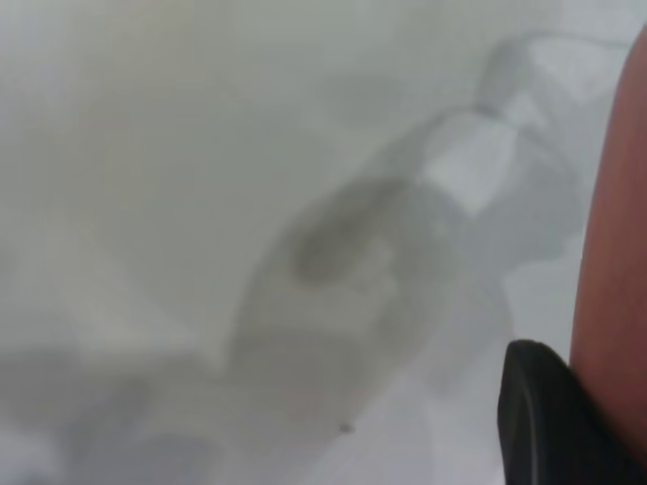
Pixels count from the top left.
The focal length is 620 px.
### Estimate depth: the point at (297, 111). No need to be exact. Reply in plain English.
Its depth is about 13 in.

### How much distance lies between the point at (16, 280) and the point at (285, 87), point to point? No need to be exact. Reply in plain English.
Estimated: 7 in.

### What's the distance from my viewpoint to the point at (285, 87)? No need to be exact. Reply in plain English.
Approximately 13 in.

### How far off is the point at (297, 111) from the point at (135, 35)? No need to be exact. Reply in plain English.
Straight line: 4 in.

